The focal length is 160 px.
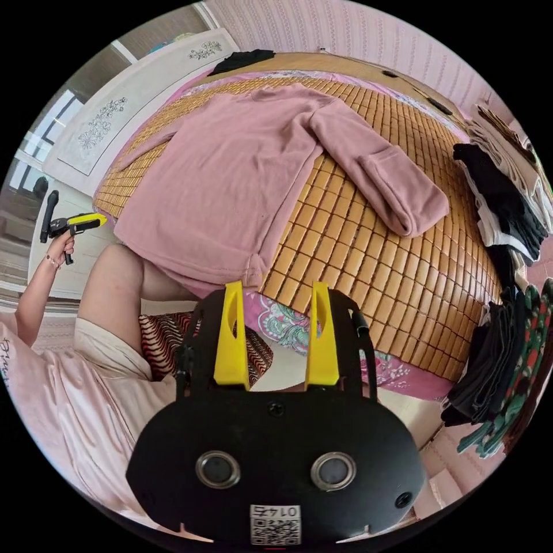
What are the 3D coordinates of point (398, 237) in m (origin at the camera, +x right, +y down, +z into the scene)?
(0.177, -0.067, 0.193)

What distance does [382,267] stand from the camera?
0.642ft

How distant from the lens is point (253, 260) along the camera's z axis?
0.699 feet

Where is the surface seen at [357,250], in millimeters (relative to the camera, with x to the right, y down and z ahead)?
(110, -44, 204)

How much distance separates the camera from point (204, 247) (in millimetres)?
226

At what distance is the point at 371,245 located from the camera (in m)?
0.200

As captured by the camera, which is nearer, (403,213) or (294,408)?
(294,408)

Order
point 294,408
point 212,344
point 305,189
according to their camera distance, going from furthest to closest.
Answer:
point 305,189, point 212,344, point 294,408

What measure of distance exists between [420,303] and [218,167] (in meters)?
0.402

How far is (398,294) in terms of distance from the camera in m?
0.188

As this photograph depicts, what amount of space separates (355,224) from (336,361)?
0.670 feet

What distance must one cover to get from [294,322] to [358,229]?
0.160 metres

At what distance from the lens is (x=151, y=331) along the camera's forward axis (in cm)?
27.6

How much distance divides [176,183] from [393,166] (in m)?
0.400

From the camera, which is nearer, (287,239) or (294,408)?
(294,408)

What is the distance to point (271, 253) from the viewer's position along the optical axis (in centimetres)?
21.4

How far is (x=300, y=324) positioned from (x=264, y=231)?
0.446 ft

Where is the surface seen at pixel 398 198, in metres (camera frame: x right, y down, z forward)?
(0.182, -0.127, 0.181)

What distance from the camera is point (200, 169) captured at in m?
0.239

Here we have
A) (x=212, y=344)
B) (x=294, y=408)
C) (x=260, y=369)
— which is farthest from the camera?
(x=260, y=369)

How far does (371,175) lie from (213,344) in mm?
289

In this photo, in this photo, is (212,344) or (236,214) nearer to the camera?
(212,344)

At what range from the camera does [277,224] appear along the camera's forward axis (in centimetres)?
21.3
